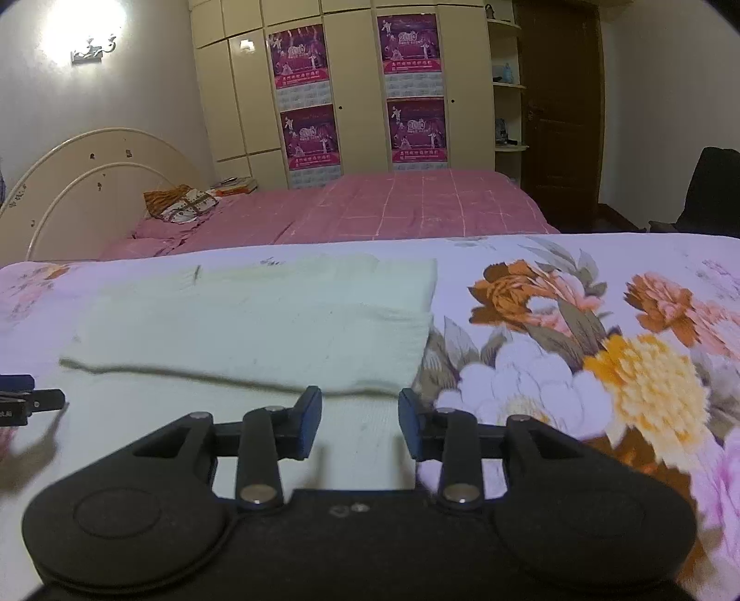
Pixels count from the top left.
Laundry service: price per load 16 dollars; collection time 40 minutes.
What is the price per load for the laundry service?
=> The laundry service costs 16 dollars per load.
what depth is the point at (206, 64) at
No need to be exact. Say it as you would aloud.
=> six feet
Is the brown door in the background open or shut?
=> It appears shut.
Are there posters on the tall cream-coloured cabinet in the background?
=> Yes, there are.
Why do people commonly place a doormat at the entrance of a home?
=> People use a doormat so that dirt and moisture can be wiped from shoes before entering.
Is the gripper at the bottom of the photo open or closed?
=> It is open.
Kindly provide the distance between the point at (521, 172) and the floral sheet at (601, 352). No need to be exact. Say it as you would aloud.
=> nine feet
